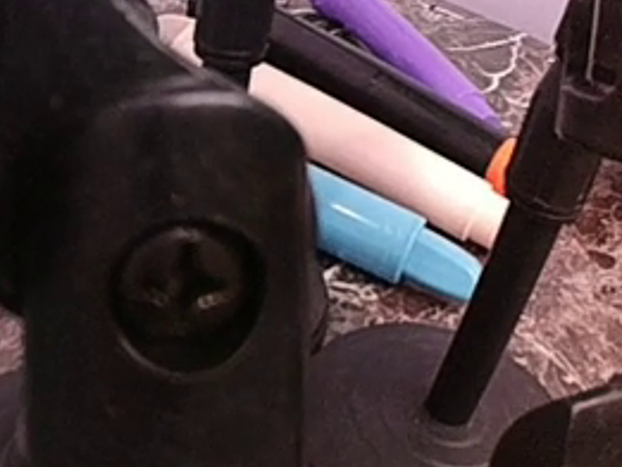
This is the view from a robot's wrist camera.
how much behind the spot at pixel (17,351) is the spot at pixel (604,260)
About 130 mm
In terms of depth, which comes first from the camera: the spot at pixel (389,360) or the spot at pixel (170,441)?
The spot at pixel (170,441)
Which would the camera see as farther away: the spot at pixel (561,375) or the spot at pixel (34,198)?
The spot at pixel (561,375)
What distance is the spot at pixel (508,325) from the camera at?
About 244 mm
So how far is the spot at pixel (17,351) from the spot at pixel (508,325)?
About 174 mm
